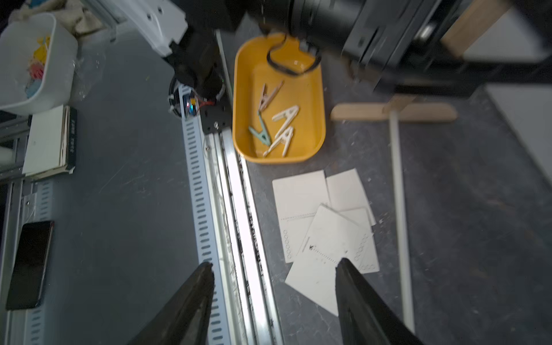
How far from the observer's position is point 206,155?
0.418m

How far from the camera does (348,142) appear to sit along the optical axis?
385 millimetres

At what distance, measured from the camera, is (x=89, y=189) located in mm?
439

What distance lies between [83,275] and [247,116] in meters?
0.456

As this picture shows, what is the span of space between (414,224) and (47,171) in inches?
30.45

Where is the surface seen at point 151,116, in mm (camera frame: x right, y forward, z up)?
(-288, 461, 114)

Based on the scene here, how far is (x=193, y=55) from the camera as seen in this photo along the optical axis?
31.2cm

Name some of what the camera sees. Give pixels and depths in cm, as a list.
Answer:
- grey table (462, 239): 32.1 cm

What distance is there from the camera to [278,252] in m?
0.357

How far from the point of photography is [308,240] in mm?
353

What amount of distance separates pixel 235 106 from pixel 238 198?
0.169 m

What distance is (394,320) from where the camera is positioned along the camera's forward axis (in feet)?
0.201

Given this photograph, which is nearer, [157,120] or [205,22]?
[205,22]

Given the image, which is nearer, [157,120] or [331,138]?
[331,138]

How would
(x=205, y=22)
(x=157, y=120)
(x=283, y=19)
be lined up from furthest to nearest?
1. (x=157, y=120)
2. (x=205, y=22)
3. (x=283, y=19)

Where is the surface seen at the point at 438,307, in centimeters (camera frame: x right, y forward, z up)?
(26.5, 30.6, -20.7)

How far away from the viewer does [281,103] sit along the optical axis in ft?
1.379

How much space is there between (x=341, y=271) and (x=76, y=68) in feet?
2.506
